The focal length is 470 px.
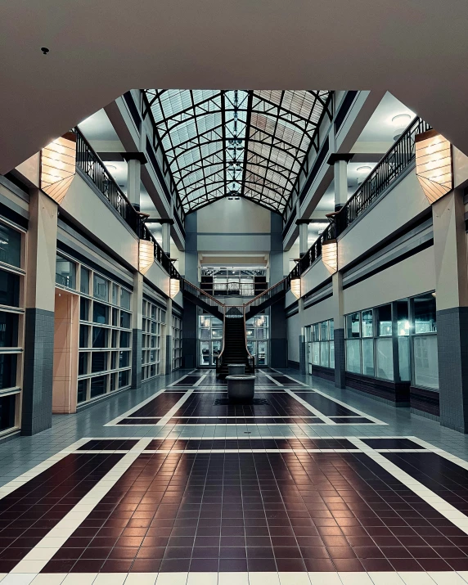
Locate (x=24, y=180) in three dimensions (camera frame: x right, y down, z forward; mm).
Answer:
(-3021, -1614, 6738)

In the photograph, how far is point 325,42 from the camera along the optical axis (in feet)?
12.5

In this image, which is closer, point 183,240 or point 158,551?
point 158,551

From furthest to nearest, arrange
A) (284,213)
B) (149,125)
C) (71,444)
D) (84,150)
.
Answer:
(284,213) > (149,125) > (84,150) > (71,444)

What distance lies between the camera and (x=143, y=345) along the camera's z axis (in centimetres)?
1636

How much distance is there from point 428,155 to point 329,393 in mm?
7534

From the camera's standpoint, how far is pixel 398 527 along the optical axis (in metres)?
3.67

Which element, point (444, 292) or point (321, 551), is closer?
point (321, 551)

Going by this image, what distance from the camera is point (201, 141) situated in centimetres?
2114

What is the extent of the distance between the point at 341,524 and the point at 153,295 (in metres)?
14.5

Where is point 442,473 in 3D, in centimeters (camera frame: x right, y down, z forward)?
(228, 198, 512)

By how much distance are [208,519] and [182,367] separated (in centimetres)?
2377

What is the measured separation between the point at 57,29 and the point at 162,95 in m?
13.2

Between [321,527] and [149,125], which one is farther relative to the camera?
[149,125]

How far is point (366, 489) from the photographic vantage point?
181 inches

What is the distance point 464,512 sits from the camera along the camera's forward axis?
3.97 m

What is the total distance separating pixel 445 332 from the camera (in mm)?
7586

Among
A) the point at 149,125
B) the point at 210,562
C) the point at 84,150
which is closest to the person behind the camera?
the point at 210,562

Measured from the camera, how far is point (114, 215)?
11.5 metres

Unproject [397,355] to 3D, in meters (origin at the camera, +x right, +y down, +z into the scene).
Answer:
(3.55, 1.37, 10.17)

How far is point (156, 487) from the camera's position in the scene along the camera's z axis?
4703 millimetres

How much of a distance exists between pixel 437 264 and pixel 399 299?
2.07 m

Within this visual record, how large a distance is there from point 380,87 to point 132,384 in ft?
38.1
